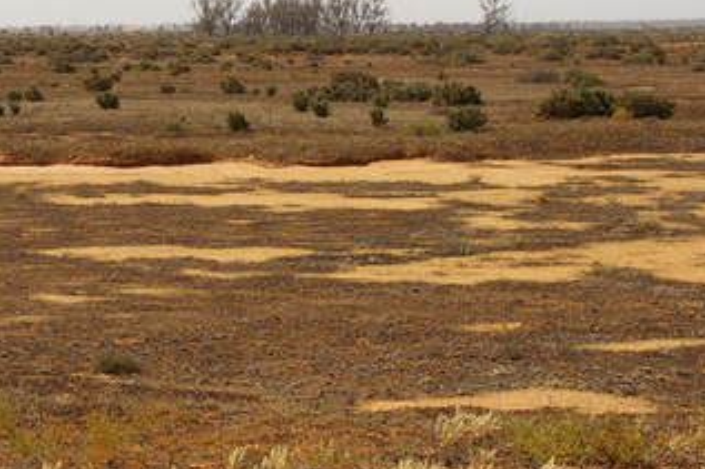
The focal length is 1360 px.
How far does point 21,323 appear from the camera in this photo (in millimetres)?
17105

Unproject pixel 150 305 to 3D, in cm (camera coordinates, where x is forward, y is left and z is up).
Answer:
(1840, 274, -96)

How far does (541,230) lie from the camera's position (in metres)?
25.9

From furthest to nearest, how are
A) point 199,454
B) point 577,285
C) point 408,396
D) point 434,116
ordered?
point 434,116, point 577,285, point 408,396, point 199,454

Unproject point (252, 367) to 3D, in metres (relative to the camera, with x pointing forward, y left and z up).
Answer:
(15.00, 1.10, -1.46)

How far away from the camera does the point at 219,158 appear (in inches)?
1491

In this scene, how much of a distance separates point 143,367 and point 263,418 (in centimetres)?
245

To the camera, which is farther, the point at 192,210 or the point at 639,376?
the point at 192,210

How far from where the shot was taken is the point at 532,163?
37766mm

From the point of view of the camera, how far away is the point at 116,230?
2569 cm

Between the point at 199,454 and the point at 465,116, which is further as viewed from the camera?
the point at 465,116

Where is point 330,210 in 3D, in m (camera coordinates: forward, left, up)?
(28.74, 0.47, 0.52)

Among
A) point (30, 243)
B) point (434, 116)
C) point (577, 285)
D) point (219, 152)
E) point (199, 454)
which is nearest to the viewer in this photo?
point (199, 454)

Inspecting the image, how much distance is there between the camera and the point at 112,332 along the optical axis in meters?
16.6

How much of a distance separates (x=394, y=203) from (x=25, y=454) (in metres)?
18.9

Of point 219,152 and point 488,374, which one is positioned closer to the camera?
point 488,374

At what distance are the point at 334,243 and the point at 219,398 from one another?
1086 centimetres

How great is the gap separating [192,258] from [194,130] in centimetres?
2240

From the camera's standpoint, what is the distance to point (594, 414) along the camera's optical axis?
1322cm

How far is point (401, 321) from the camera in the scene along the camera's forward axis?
17.6 metres

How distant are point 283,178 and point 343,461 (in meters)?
23.3

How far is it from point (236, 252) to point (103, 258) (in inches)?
91.2

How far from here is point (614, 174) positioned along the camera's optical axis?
3506 centimetres
